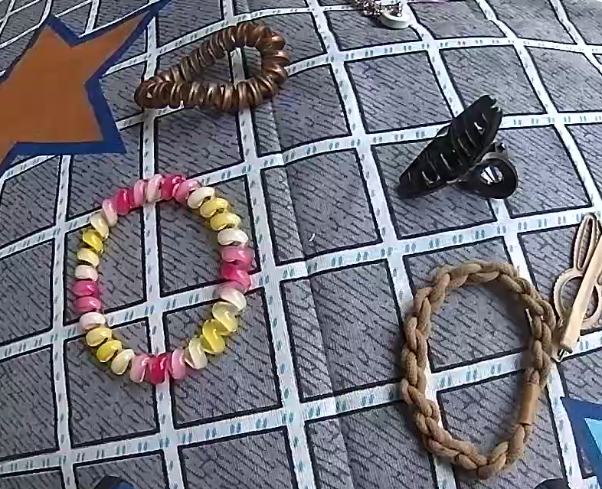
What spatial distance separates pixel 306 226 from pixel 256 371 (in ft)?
0.160

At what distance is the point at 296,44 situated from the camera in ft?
0.617

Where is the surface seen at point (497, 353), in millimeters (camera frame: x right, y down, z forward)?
(58, 31, 128)

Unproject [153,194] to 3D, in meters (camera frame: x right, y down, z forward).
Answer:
(-0.052, -0.019, 0.162)

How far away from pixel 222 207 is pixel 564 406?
4.91 inches

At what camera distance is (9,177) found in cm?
18.9

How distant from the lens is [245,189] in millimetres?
163

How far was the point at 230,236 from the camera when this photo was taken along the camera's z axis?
0.148m

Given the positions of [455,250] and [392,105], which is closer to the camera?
[455,250]

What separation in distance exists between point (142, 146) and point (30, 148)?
0.064 metres

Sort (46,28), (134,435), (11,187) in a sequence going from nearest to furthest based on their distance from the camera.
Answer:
(134,435), (11,187), (46,28)

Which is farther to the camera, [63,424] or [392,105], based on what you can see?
[392,105]

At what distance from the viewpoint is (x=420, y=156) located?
0.489ft

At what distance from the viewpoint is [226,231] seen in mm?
149

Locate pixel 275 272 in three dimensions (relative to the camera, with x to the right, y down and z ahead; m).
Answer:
(-0.008, 0.009, 0.147)

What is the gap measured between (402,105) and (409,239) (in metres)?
0.057

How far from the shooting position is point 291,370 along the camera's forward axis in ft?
0.436

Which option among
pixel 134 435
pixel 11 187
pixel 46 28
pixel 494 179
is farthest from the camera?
pixel 46 28

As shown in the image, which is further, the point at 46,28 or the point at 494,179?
the point at 46,28

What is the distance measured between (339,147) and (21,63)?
7.96 inches

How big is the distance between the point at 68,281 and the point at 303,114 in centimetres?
10.5

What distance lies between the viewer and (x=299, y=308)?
5.55 inches

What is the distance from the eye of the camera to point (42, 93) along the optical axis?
0.209 metres
